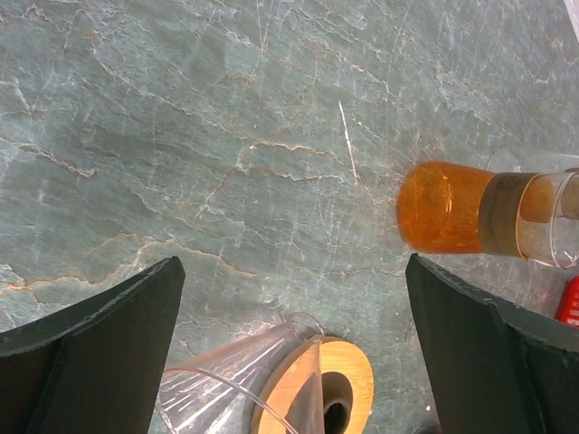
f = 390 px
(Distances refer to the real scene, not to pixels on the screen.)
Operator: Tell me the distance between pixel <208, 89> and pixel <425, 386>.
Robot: Approximately 37.2 centimeters.
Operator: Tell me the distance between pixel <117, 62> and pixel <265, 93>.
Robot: Approximately 9.4 centimeters.
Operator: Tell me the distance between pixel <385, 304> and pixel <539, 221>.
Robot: Approximately 15.0 centimeters.
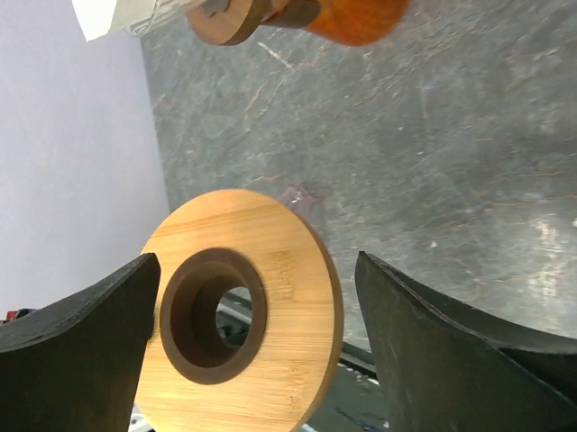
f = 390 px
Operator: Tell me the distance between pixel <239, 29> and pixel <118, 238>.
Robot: Approximately 60.7 centimeters.
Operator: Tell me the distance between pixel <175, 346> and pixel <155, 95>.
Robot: Approximately 59.7 centimeters.
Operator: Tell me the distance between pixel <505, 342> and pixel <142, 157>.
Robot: Approximately 76.6 centimeters.
